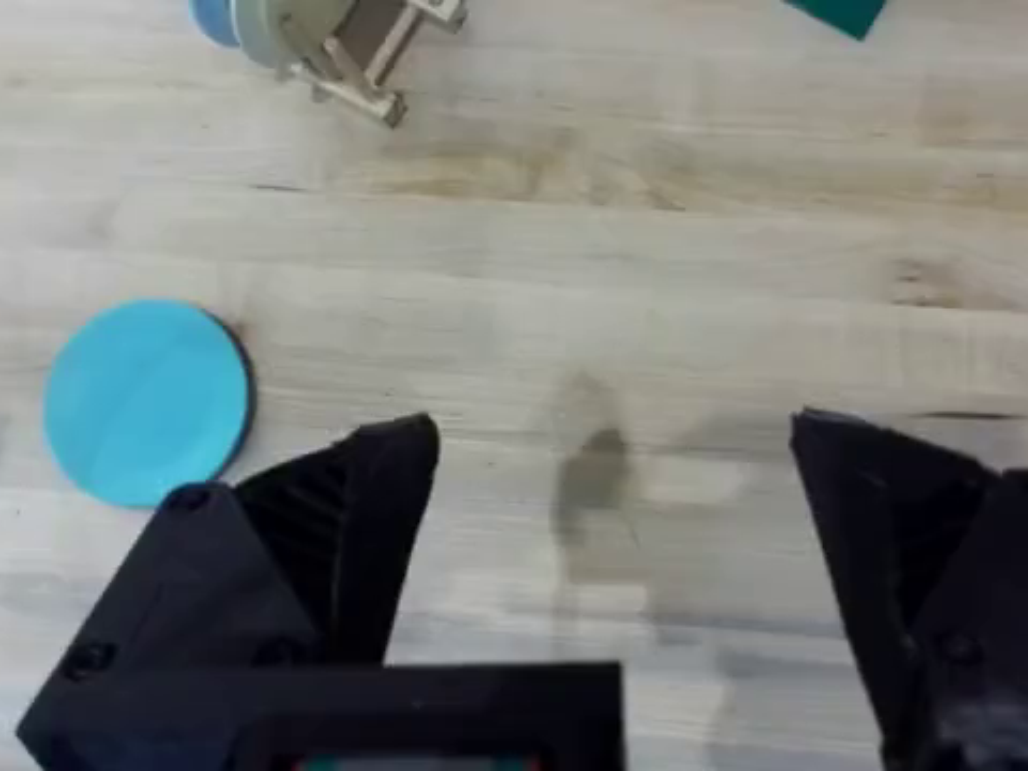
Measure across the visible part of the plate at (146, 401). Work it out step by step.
Real size ~ 12.0 cm
Edges: (51, 447), (245, 352)
Apparent size = sqrt((245 - 51)**2 + (447 - 352)**2) = 216 px
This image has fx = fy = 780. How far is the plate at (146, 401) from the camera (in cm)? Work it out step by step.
Distance from the camera = focal length * real size / apparent size = 780 * 12.0 / 216 = 43.3 cm
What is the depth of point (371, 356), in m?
0.44
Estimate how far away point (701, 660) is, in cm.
41.1
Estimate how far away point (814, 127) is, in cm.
44.2
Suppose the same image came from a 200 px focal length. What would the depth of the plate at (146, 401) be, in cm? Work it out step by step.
Distance from the camera = focal length * real size / apparent size = 200 * 12.0 / 216 = 11.1 cm
